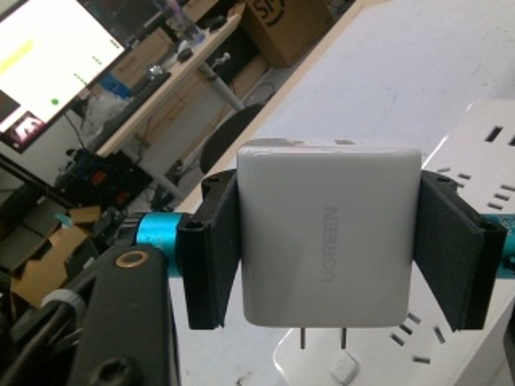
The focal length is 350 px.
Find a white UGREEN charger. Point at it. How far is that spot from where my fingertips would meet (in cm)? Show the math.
Where the fingertips would meet: pixel (324, 216), depth: about 11.4 cm
White UGREEN charger: pixel (329, 190), depth: about 7.9 cm
Ahead = object depth - fingertip depth = 7.9 - 11.4 = -3.5 cm
Right of the fingertips: about -0.2 cm
Down from the fingertips: about -0.8 cm
Total distance = sqrt(ahead^2 + right^2 + down^2) = sqrt((-3.5)^2 + (-0.2)^2 + (-0.8)^2) = 3.6 cm
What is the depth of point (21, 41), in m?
1.302
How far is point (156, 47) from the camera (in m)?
2.231
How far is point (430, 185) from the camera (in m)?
0.079
